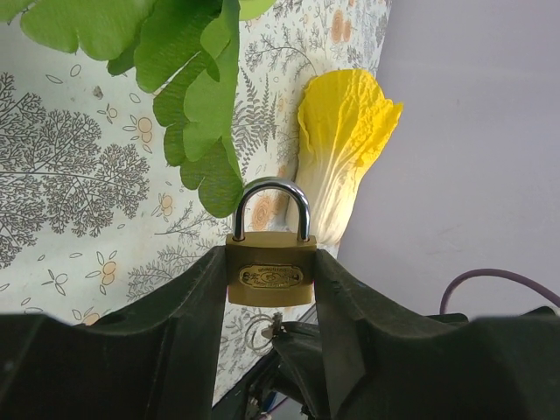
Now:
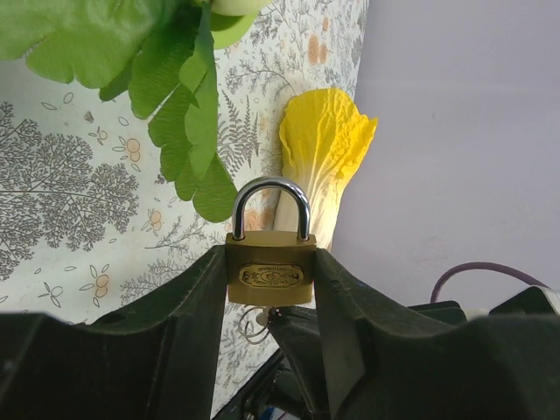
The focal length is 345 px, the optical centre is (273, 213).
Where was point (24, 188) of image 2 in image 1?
[27, 169]
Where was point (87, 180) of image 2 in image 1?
[94, 162]
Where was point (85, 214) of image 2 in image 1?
[92, 198]
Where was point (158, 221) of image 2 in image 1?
[169, 206]
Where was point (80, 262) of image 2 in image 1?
[87, 249]
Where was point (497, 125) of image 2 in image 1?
[526, 115]
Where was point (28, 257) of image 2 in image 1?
[31, 243]
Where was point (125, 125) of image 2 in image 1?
[137, 102]
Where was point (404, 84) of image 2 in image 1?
[429, 67]
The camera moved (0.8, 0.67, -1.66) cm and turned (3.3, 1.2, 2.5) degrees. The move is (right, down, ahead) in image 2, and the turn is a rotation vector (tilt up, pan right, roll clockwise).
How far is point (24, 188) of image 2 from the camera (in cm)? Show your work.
Match in image 1: (27, 169)
Lens distortion: small
Without the rotation = (27, 169) rotated by (-3.3, -1.2, -2.5) degrees = (16, 200)
Parallax in y = 200 - 188 = 12 px
Pixels from centre = 200 - 213 = -13 px
Depth = (focal length * move down - pixels from centre * move ahead) / parallax = (345 * 0.67 - (-13) * (-1.66)) / 12 = (231.15 - 21.58) / 12 = 209.57 / 12 = 17.5 cm
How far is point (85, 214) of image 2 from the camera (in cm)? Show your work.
Match in image 1: (92, 198)
Lens distortion: small
Without the rotation = (92, 198) rotated by (-3.3, -1.2, -2.5) degrees = (83, 226)
Parallax in y = 226 - 214 = 12 px
Pixels from centre = 226 - 213 = 13 px
Depth = (focal length * move down - pixels from centre * move ahead) / parallax = (345 * 0.67 - 13 * (-1.66)) / 12 = (231.15 - (-21.58)) / 12 = 252.73 / 12 = 21.1 cm
